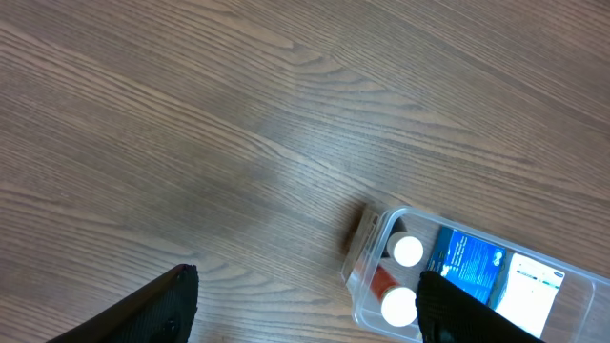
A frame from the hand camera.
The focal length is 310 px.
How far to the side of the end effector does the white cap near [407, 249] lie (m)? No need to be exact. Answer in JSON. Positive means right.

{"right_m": 0.10}

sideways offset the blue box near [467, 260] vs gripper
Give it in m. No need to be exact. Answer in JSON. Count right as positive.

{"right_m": 0.21}

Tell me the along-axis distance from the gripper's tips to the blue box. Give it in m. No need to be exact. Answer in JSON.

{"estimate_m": 0.24}

